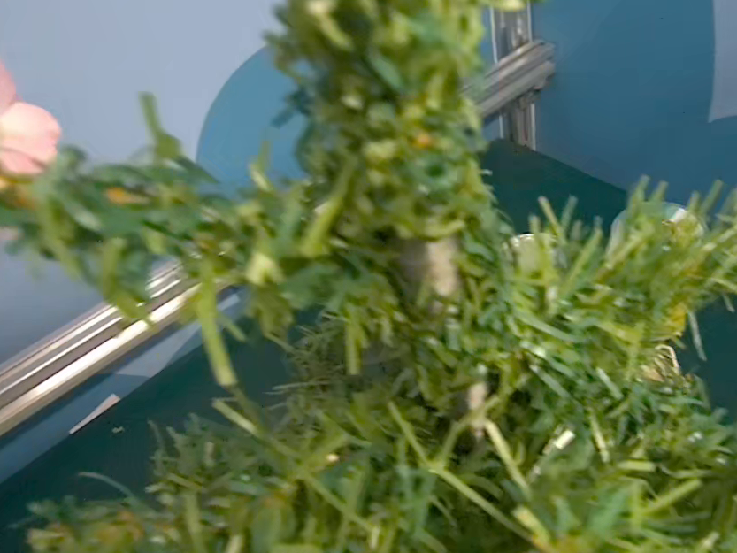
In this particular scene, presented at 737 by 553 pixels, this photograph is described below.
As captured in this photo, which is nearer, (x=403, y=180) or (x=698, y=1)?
(x=403, y=180)

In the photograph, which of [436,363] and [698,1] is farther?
[698,1]

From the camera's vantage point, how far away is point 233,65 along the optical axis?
0.589 m

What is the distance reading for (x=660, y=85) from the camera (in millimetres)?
611

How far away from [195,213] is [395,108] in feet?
0.111

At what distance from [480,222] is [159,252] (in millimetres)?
50

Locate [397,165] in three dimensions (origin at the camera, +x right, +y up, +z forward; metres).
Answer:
(0.005, 0.015, 0.095)

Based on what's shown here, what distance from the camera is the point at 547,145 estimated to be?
30.73 inches

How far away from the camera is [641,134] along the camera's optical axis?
2.155 feet

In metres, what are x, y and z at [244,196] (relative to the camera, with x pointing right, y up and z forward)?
(-0.017, 0.010, 0.105)

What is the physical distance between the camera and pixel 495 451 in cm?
11.2

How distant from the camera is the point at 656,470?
4.46 inches

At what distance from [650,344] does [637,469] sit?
1.23 inches

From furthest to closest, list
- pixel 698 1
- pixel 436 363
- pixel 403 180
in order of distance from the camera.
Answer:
pixel 698 1 > pixel 436 363 > pixel 403 180

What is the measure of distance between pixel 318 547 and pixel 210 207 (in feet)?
0.185

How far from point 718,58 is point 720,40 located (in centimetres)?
1.5

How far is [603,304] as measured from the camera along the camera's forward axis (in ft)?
0.432

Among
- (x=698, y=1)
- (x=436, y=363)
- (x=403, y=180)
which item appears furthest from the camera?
(x=698, y=1)

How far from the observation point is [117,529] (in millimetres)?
121

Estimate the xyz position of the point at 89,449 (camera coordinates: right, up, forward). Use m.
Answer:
(-0.223, -0.140, 0.558)

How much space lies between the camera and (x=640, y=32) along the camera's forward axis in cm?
60.8

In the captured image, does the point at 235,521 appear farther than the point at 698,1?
No
